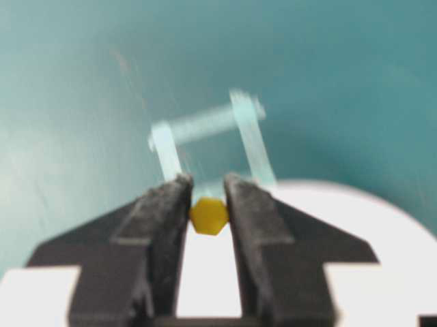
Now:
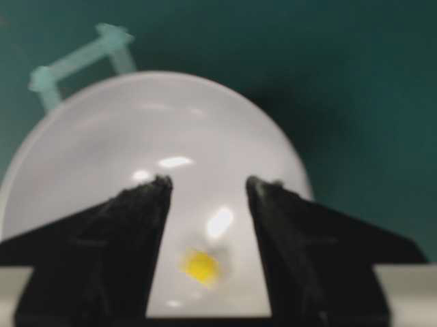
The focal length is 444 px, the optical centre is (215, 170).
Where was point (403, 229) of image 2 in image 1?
out of view
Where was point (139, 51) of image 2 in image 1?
[270, 129]
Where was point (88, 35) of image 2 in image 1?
[219, 100]
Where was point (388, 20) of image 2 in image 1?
out of view
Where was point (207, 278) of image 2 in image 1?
out of view
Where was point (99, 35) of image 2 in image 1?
[229, 104]
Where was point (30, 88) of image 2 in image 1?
[148, 145]
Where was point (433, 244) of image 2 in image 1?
out of view
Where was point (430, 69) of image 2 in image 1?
out of view
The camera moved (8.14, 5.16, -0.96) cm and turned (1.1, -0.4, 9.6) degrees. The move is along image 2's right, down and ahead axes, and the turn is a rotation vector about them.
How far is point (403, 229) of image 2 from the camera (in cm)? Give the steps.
Same point in image 1: out of view, so can't triangulate
Estimated depth ≈ 25.1 cm
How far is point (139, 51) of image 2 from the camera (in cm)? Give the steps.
Same point in image 1: (270, 129)
Lens distortion: small
Corrected for the turn = (270, 129) rotated by (-1.1, 0.4, -9.6) degrees = (266, 129)
Parallax in x = 266 - 139 = 127 px
Pixels from centre = 266 - 215 = 51 px
Depth = (focal length · move right - pixels from centre · move ahead) / parallax = (444 · 8.14 - 51 · (-0.96)) / 127 = (3614.16 - (-48.96)) / 127 = 3663.12 / 127 = 28.8 cm
